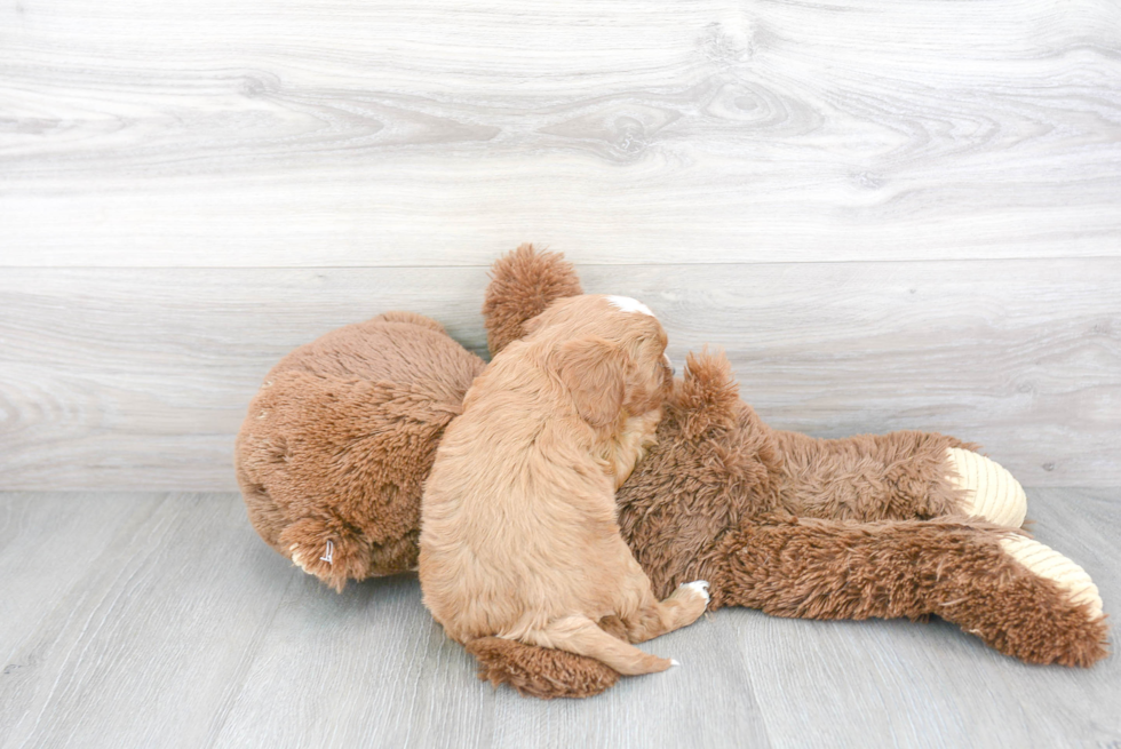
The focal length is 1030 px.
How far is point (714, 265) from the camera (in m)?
0.858
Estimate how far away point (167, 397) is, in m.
0.918
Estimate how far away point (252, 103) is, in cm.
83.0
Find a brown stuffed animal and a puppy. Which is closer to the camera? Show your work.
Brown stuffed animal: pixel (669, 507), depth ≈ 76.1 cm
Puppy: pixel (554, 488), depth ≈ 67.9 cm
Compare the depths: 67.9 < 76.1
Closer to the camera: puppy
